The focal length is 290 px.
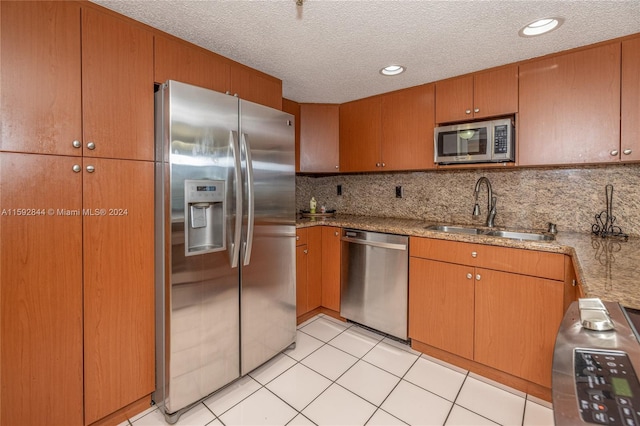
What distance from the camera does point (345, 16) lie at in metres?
1.56

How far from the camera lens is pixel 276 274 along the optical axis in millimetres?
2121

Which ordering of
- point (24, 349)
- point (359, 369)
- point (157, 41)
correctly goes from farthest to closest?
point (359, 369), point (157, 41), point (24, 349)

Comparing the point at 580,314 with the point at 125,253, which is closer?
the point at 580,314

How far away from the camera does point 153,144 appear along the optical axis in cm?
167

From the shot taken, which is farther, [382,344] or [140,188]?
[382,344]

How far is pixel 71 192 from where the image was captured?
1.40 m

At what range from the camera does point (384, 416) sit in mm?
1661

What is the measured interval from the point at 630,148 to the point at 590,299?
5.36 feet

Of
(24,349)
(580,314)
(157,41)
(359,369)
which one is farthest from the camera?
(359,369)

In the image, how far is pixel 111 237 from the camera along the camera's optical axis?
1533 mm

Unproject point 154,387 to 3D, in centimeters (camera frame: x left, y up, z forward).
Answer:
(97, -102, 172)

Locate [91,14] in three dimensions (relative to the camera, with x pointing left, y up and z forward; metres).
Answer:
(1.12, 0.98, 1.44)

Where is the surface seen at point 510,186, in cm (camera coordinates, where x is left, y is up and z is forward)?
(-155, 22, 239)

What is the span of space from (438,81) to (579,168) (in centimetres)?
121

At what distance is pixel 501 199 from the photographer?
2432 mm

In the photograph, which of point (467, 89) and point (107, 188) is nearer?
point (107, 188)

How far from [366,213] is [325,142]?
91 centimetres

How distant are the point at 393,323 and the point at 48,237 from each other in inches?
89.1

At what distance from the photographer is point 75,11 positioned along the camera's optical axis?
139 cm

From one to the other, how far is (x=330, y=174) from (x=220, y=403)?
2508 mm

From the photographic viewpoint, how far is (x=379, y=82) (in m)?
2.51

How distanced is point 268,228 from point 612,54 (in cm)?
238
